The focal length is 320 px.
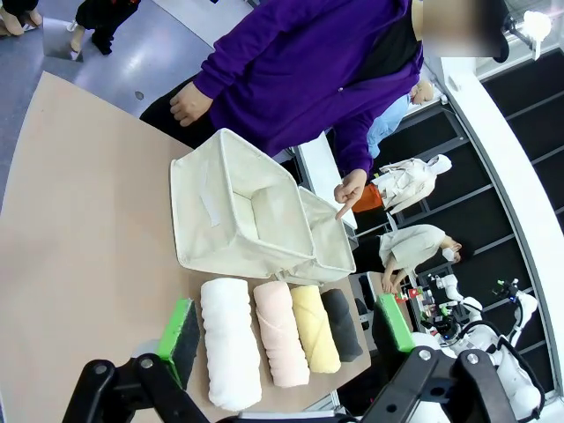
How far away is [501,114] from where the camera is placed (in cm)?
372.7

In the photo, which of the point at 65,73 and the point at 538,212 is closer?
the point at 65,73

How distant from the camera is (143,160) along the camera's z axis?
52.8 cm

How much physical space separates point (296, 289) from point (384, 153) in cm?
450.9

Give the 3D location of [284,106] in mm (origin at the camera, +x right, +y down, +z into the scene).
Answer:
(7, -249, 688)

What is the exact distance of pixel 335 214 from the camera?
3.393ft

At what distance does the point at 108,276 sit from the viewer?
38.2 cm

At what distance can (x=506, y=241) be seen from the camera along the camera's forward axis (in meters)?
3.517

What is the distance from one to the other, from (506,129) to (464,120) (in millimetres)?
672

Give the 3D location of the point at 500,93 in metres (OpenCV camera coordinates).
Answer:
(3.369, -1.893, 3.818)

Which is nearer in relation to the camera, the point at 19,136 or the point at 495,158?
the point at 19,136

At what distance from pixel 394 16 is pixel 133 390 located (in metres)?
0.701

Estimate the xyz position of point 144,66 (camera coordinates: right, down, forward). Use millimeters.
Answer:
(-1007, -1103, 2008)

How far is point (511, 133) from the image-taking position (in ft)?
11.676

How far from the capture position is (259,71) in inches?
25.12

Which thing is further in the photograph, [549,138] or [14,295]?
[549,138]

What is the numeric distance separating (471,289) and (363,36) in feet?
13.681

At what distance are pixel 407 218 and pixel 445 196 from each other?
653mm

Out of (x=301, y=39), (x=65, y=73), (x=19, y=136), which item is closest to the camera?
(x=19, y=136)

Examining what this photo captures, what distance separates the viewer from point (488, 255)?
363.2cm

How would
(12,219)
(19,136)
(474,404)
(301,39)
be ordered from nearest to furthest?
(474,404) → (12,219) → (19,136) → (301,39)

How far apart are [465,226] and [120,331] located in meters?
4.487

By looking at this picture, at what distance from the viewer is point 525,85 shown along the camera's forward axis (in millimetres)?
3563
